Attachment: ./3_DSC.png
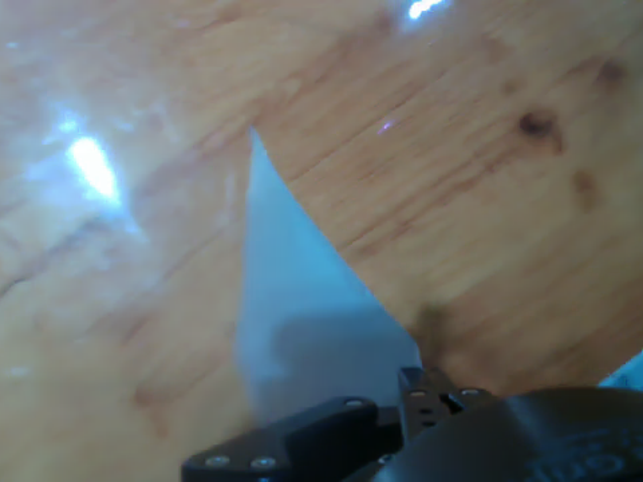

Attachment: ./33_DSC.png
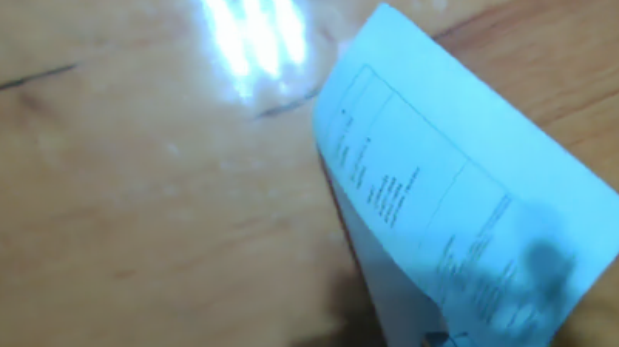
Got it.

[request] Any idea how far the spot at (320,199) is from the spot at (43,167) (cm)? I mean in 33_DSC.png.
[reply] 16.7
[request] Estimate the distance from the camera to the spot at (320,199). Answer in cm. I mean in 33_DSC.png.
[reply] 43.0
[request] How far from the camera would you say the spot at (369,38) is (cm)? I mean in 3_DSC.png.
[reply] 60.7
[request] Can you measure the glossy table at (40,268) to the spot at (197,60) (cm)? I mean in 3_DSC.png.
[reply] 22.1
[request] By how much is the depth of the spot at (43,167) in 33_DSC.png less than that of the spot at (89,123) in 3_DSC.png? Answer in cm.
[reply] 7.3
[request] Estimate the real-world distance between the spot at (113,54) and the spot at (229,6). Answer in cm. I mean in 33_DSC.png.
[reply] 7.5
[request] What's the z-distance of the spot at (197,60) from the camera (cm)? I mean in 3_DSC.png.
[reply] 53.7
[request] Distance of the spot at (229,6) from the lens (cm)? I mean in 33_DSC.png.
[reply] 42.2
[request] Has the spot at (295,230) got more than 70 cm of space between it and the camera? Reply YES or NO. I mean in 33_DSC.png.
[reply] NO
